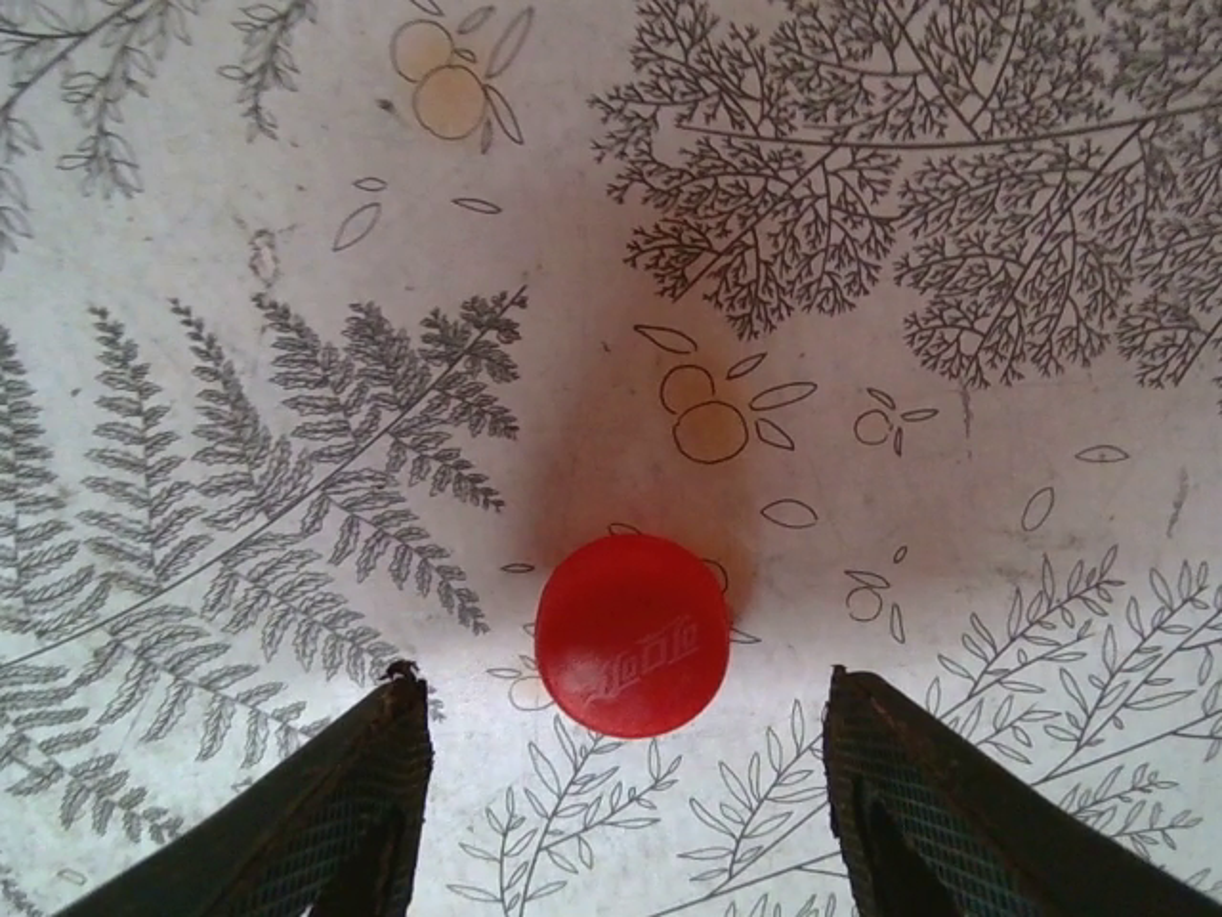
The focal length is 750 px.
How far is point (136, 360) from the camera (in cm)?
11.3
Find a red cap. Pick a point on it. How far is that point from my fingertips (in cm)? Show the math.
Where the fingertips would meet: at (629, 714), depth: about 9.6 cm
Red cap: at (632, 633), depth: about 11.0 cm
Ahead = object depth - fingertip depth = 11.0 - 9.6 = 1.4 cm
Right of the fingertips: about 0.1 cm
Down from the fingertips: about -0.7 cm
Distance = sqrt(ahead^2 + right^2 + down^2) = sqrt(1.4^2 + 0.1^2 + (-0.7)^2) = 1.6 cm
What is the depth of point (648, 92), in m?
0.103
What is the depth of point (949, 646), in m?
0.120
